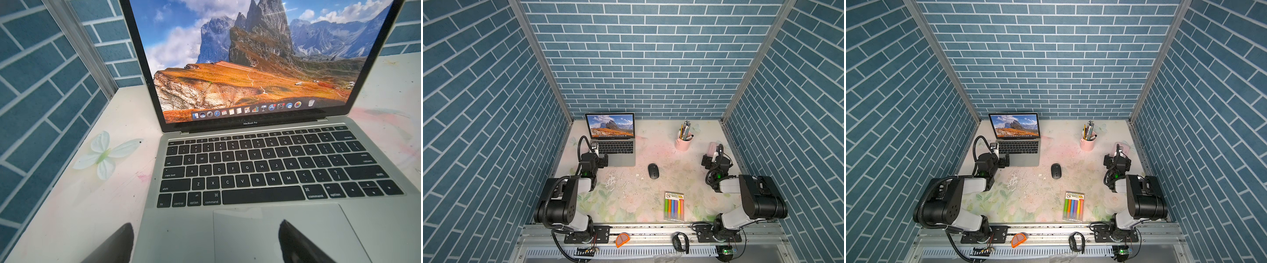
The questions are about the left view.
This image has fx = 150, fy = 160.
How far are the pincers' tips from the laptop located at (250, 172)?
0.113 m
